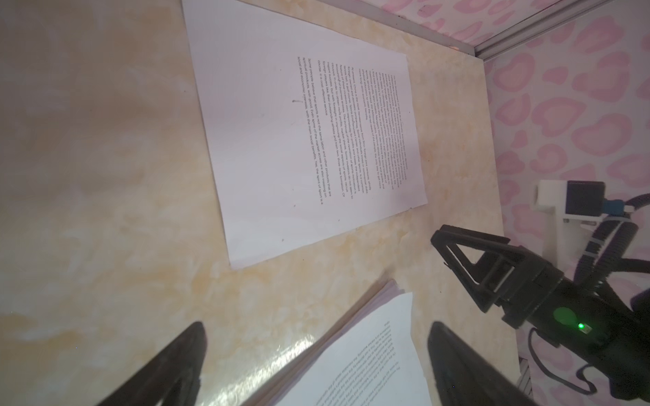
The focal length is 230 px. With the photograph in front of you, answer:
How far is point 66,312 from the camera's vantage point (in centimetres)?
13.1

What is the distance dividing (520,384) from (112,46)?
904mm

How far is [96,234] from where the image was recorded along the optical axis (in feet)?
0.462

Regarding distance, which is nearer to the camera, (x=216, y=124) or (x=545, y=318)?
(x=216, y=124)

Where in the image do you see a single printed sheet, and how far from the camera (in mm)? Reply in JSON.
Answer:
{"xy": [307, 133], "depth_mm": 239}

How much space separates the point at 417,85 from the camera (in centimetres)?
36.7

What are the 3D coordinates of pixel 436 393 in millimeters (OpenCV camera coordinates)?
(168, 270, 358)

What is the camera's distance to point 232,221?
7.49 inches

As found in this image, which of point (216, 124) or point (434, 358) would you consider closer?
point (434, 358)

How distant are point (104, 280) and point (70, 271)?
1.7 centimetres

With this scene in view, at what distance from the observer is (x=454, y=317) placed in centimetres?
40.3

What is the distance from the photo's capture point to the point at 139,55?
0.158 meters

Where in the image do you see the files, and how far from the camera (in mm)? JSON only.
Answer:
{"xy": [368, 354], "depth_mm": 274}

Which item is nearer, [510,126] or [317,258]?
[317,258]

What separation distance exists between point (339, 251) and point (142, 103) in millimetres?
211

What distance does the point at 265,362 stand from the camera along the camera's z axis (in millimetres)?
202

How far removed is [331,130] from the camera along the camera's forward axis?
25.8 centimetres

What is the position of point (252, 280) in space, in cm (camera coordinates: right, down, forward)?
(-6.4, 6.3, 19.8)

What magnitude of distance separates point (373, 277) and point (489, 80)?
0.558 m
